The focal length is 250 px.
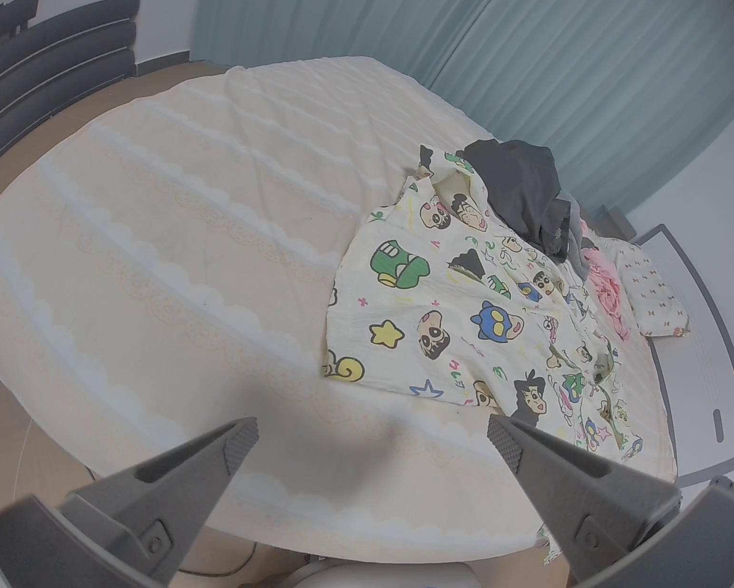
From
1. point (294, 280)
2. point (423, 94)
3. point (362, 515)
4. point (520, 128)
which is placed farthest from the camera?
point (520, 128)

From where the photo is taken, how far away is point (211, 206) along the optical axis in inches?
6.75

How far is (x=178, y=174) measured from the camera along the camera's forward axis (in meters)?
0.17

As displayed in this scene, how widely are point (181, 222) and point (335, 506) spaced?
214mm

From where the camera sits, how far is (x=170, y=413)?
0.10 m

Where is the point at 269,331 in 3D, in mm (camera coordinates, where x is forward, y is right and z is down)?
(146, -60, 23)

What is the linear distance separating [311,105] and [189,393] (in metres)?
0.43

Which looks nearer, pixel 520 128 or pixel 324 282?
pixel 324 282

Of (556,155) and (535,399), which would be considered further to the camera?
(556,155)

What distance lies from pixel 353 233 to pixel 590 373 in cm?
41.7

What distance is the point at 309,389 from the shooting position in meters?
0.14

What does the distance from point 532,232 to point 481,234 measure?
0.599ft

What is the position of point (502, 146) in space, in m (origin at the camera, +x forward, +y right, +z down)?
(0.430, 0.284, -0.314)

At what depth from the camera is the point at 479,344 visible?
20.7 cm

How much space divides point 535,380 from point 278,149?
0.37 m

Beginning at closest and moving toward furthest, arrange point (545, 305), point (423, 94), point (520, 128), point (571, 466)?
point (571, 466) < point (545, 305) < point (423, 94) < point (520, 128)

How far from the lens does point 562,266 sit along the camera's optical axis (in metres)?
0.46

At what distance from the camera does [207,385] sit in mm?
115

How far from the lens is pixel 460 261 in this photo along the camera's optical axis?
0.26 metres

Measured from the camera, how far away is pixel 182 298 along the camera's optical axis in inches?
5.12

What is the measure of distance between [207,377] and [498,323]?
244mm

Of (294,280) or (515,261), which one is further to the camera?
(515,261)

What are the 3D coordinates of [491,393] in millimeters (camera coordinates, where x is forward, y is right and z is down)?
(185, 106, 85)
